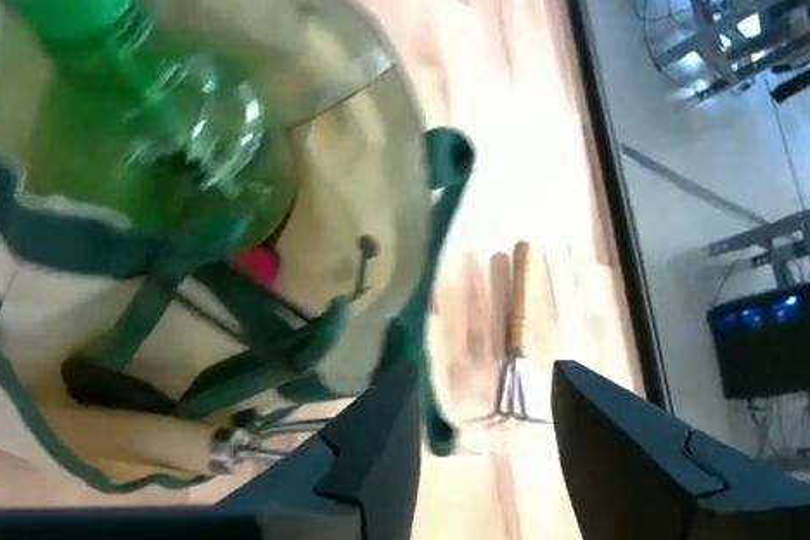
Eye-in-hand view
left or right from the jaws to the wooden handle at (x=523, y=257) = right
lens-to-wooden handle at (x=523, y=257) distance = 473 millimetres
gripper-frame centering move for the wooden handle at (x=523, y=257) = 53 millimetres right and 80 millimetres down
